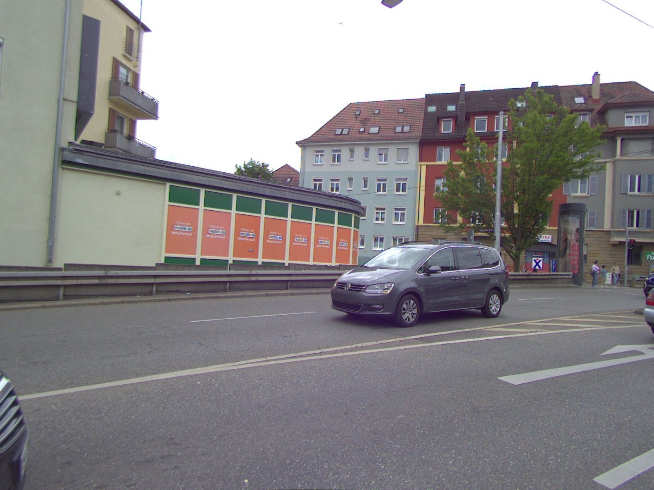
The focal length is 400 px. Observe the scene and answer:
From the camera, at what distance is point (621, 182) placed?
129 ft

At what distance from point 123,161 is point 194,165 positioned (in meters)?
2.25

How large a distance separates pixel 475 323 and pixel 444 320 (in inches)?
23.7

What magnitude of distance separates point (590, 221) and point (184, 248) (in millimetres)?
41468

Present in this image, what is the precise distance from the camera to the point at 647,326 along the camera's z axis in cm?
736

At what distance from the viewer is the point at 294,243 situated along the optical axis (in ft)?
51.4

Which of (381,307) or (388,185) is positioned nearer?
(381,307)

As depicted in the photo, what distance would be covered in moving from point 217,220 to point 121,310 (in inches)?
237

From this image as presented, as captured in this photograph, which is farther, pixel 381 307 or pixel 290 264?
pixel 290 264

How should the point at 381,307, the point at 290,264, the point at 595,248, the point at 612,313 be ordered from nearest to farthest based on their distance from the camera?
the point at 381,307 < the point at 612,313 < the point at 290,264 < the point at 595,248

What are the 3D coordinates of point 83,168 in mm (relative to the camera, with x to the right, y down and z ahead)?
(-6898, -2080, 11193)

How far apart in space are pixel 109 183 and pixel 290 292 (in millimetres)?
6179

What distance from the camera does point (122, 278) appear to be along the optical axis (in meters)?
10.1

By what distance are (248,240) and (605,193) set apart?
4013cm

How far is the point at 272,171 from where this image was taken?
170 feet

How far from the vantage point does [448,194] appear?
24465 mm

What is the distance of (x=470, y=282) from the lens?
30.0ft

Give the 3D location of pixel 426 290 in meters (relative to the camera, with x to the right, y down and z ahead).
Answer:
(2.04, 0.91, 8.35)

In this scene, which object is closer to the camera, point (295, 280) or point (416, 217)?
point (295, 280)

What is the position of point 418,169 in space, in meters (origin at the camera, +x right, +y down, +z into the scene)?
(10.19, -8.15, 45.48)

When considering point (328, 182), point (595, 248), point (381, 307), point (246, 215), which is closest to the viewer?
point (381, 307)

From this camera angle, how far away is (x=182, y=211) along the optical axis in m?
12.9

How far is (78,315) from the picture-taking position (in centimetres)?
741
